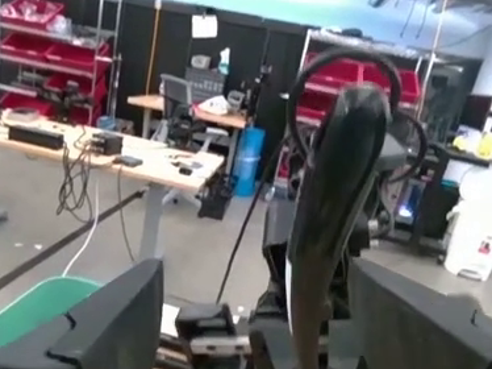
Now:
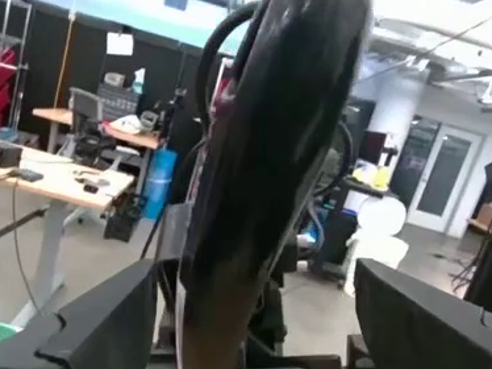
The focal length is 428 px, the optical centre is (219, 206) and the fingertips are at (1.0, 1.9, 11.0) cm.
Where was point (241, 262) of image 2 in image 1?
[323, 245]
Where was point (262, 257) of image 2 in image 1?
[334, 241]
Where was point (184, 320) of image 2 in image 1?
[291, 288]
